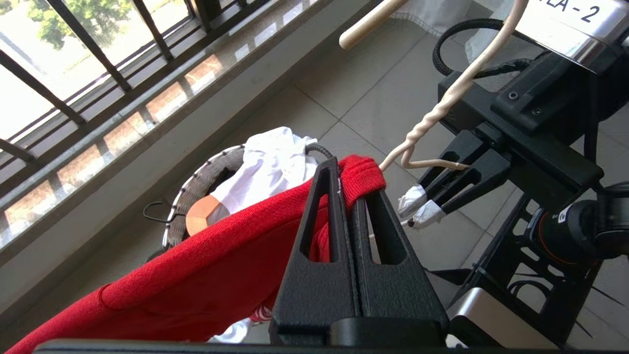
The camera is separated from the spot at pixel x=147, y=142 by 0.81 m.
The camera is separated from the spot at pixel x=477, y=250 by 0.99 m.
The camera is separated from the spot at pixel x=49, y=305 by 0.90 m.
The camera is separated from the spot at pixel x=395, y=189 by 1.05 m.
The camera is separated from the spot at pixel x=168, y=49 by 0.78 m.
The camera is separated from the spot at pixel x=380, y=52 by 1.22 m.
